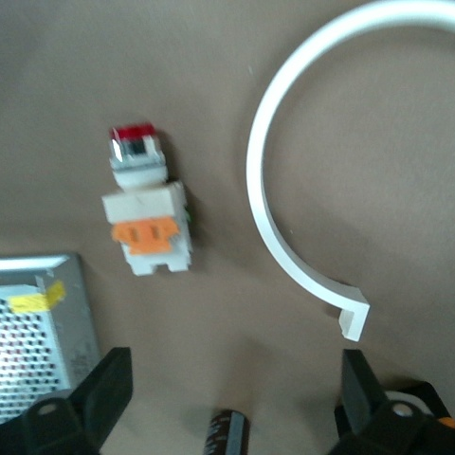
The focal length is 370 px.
**Question:** Camera's-eye view: which sideways move, right or left, would risk hitting the white-orange indicator lamp at (x=149, y=213)?
**Answer:** left

**Question:** After flipping this image so top swaps with bottom, is the perforated metal box at (x=10, y=323) on the right or left?
**Answer:** left

**Question:** From the camera's perspective, should a hand pushing the white-orange indicator lamp at (x=149, y=213) sideways away from the gripper start on its right or left side?
**Answer:** right

